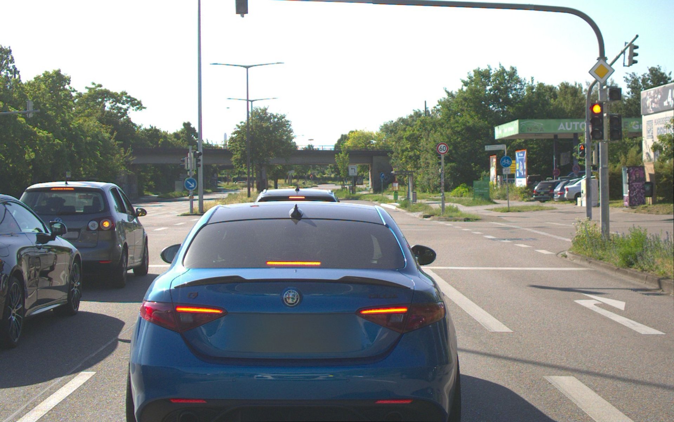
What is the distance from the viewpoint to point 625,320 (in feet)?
46.7

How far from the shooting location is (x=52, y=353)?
35.7 feet

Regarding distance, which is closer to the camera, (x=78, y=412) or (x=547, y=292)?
(x=78, y=412)

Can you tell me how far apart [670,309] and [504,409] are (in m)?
7.85

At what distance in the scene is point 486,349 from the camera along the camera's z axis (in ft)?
37.5

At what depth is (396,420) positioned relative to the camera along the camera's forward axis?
241 inches

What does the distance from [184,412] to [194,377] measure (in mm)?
181

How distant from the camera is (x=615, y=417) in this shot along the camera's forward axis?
318 inches

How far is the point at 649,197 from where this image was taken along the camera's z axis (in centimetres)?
5713

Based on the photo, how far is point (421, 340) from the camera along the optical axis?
244 inches

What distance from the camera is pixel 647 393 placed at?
9187mm

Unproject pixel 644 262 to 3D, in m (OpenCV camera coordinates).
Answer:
(5.32, 0.95, 20.66)

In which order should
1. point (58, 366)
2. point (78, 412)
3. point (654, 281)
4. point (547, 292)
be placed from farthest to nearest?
point (654, 281)
point (547, 292)
point (58, 366)
point (78, 412)

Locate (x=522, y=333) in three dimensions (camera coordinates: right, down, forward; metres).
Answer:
(1.99, 1.34, 12.73)

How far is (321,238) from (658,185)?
52293 millimetres

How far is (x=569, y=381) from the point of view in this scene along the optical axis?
9.56 m

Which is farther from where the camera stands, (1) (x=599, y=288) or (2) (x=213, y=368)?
(1) (x=599, y=288)

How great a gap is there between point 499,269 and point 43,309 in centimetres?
1080

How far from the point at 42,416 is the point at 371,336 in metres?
2.82

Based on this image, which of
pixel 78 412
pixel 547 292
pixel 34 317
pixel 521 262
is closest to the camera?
pixel 78 412

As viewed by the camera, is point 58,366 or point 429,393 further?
point 58,366

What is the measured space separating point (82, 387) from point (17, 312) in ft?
7.02

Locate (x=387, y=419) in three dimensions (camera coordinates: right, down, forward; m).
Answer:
(0.26, 1.07, 6.09)
